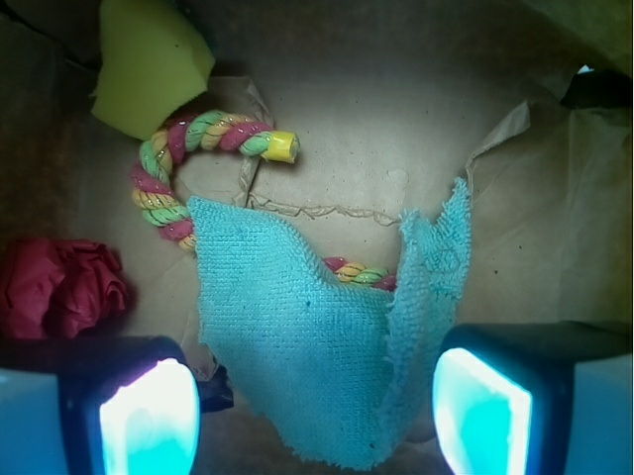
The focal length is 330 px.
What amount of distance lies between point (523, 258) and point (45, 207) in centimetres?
23.4

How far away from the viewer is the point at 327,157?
0.157 m

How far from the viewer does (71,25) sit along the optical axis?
0.408ft

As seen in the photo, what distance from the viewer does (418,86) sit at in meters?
0.155

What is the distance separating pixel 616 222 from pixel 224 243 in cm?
16.9

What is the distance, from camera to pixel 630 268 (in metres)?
0.125

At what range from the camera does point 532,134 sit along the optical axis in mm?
142

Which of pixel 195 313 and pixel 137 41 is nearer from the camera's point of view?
pixel 137 41

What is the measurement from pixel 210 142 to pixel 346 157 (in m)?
0.064

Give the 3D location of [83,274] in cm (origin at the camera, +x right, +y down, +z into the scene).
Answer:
(-9.5, 1.4, 13.9)

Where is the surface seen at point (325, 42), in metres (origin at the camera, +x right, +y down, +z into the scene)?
(0.011, -0.092, 0.146)

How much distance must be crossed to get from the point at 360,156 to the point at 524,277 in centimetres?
9.6

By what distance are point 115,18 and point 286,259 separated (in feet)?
0.354

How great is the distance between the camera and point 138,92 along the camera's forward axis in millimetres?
131

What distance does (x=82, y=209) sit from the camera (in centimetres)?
16.3

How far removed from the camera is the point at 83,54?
14.2 cm

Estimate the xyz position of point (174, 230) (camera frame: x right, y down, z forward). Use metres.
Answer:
(-0.056, -0.005, 0.143)

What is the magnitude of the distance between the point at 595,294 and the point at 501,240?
0.048 m

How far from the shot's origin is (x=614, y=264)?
13.0 centimetres
